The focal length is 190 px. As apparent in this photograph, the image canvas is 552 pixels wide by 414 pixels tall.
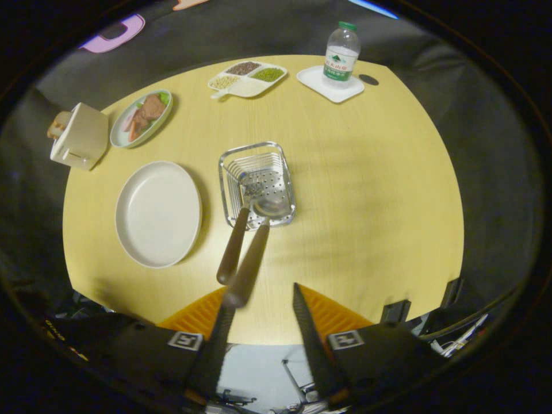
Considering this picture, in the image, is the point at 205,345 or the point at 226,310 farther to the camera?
the point at 226,310

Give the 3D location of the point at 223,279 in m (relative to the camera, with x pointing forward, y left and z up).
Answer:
(0.124, 0.037, -0.060)

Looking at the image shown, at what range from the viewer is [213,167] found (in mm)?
320

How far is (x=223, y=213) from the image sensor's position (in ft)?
0.982

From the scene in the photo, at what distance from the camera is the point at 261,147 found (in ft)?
1.043

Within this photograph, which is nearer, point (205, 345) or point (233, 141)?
point (205, 345)

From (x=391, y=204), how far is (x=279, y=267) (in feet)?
0.730

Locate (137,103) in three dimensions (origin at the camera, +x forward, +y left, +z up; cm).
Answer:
(35.8, 40.4, 36.4)

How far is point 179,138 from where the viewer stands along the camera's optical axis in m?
0.344

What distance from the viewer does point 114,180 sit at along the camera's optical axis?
0.341m

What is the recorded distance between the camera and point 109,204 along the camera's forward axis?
1.072 ft

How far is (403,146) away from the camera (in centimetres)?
30.3

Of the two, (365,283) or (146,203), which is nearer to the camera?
(365,283)

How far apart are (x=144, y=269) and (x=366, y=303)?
420mm

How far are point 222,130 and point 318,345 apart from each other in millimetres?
391

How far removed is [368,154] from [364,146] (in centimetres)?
2.0

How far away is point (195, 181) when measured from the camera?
31.6cm
